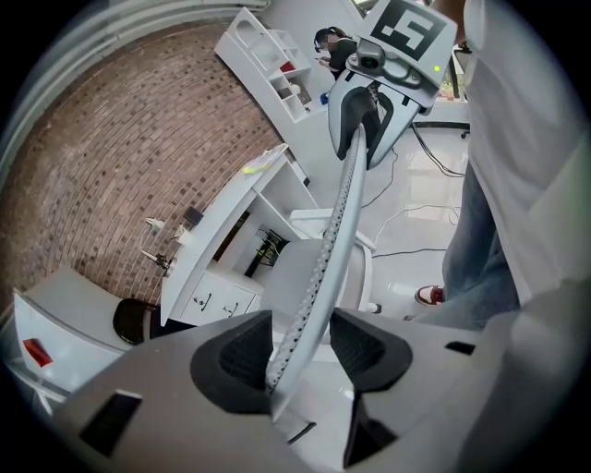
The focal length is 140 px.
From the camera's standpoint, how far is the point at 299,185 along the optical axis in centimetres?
101.6

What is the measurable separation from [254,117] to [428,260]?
1907mm

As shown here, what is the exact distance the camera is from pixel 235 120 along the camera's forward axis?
1.01m

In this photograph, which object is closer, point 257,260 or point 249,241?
point 249,241

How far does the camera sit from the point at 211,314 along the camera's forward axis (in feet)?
2.20

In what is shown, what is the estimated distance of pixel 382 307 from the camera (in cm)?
69.0

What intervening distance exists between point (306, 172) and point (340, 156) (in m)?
1.71

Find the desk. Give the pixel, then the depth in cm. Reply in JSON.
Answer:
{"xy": [217, 235], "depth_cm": 62.1}

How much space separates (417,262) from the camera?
27.56 inches

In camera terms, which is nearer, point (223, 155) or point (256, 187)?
point (256, 187)

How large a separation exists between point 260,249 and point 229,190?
2.376ft

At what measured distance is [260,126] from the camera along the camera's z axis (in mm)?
1205

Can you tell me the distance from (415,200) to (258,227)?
1.38 metres

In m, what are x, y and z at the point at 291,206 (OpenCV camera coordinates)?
(-0.066, -0.321, 1.367)

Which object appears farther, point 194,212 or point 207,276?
point 194,212

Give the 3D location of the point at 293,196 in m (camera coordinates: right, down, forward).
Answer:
(-0.042, -0.371, 1.190)

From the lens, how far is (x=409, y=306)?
61.1cm

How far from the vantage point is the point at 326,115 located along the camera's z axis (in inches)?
37.13
